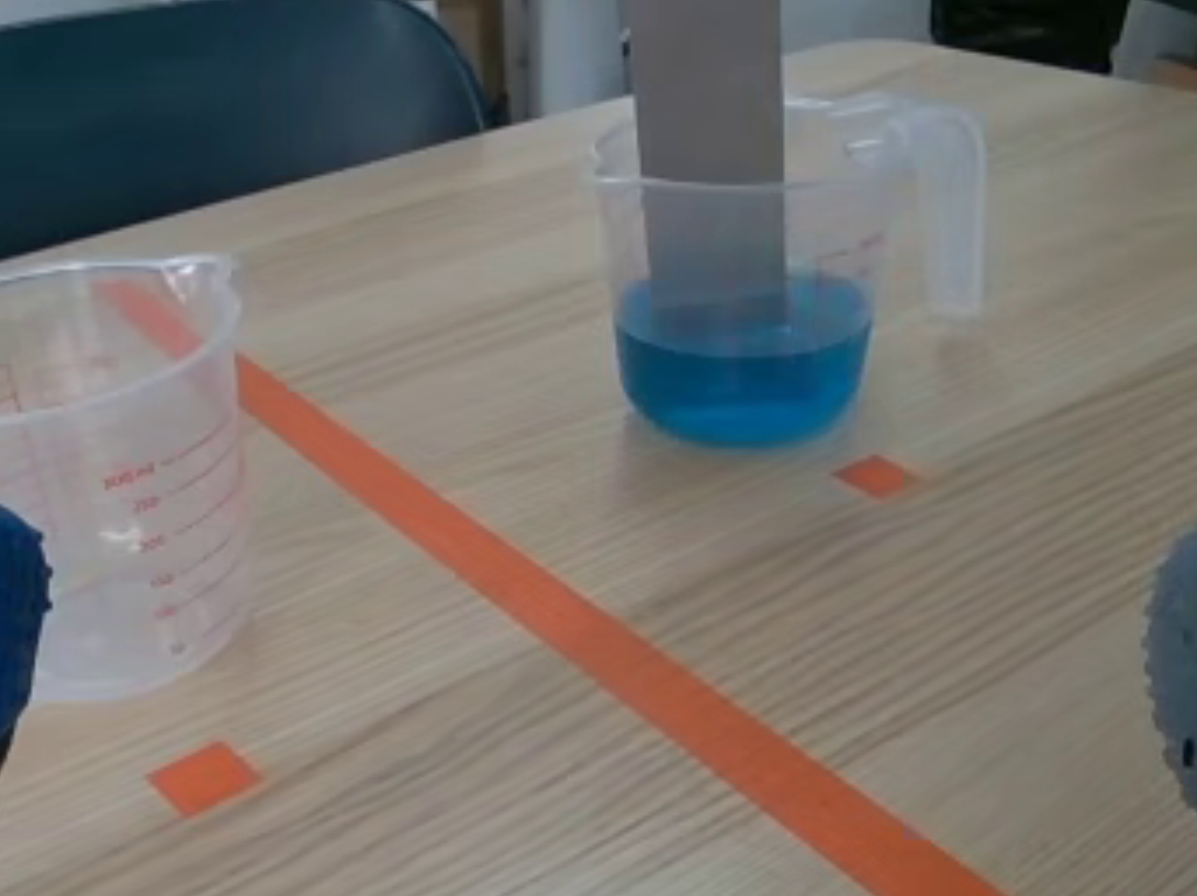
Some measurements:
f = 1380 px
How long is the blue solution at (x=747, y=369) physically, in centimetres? Estimated 7.4 cm.
